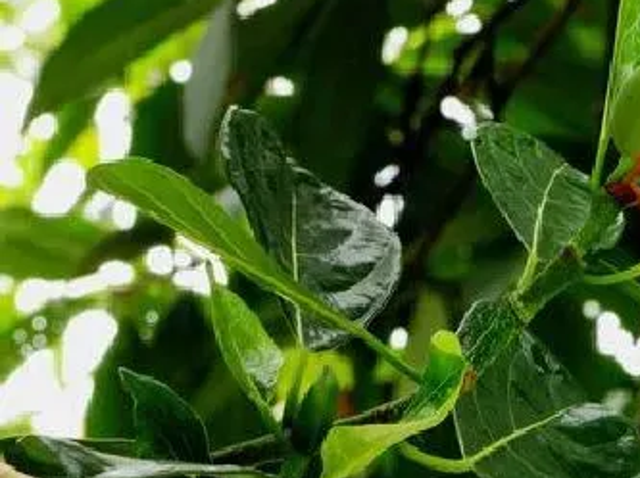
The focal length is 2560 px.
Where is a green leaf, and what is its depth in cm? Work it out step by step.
Location: (208, 229)
Edges: (102, 164), (368, 338)
Size in the image = sqrt((368 - 102)^2 + (338 - 164)^2) = 318 px
Physical size ≈ 11.2 cm
Depth = focal length * physical size / size in the image = 2560 * 11.2 / 318 = 90.2 cm
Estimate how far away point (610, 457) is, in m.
0.995
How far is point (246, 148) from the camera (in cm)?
99.9
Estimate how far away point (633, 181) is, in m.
0.957
